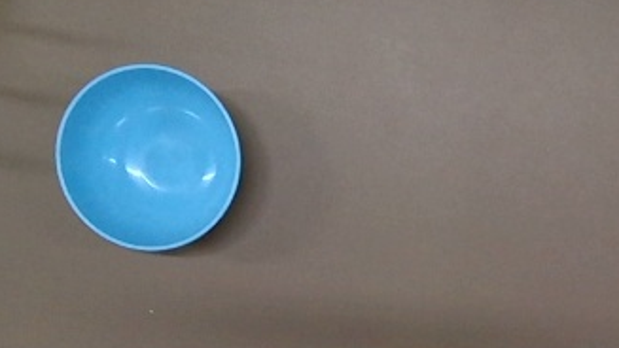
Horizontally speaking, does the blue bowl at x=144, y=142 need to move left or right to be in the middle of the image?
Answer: right
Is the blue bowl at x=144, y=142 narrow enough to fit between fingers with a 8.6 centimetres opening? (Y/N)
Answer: N
